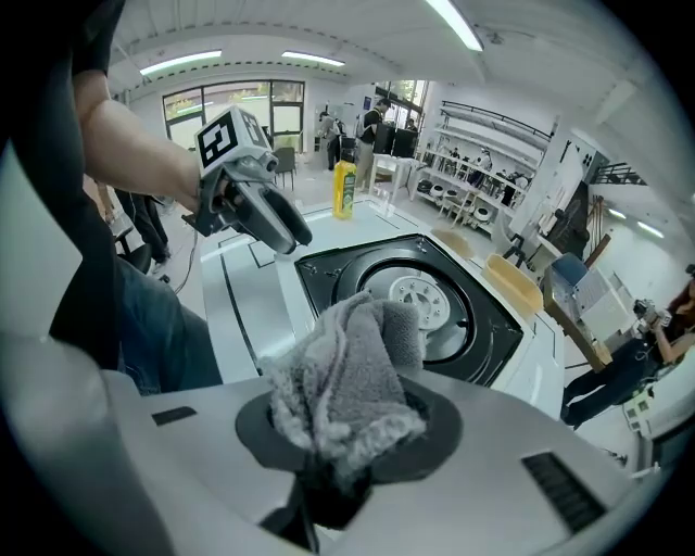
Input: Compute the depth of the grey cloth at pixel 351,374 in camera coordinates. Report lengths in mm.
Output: Approximately 68 millimeters
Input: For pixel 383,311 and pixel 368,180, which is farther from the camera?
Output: Pixel 368,180
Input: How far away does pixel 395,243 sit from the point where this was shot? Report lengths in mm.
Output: Approximately 240 millimeters
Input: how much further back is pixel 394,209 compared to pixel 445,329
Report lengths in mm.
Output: Approximately 387 millimeters
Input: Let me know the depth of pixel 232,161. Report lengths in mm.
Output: Approximately 139 millimeters
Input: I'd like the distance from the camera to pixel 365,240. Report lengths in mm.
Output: Approximately 235 millimeters
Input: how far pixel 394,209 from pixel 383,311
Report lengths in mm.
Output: Approximately 544 millimeters
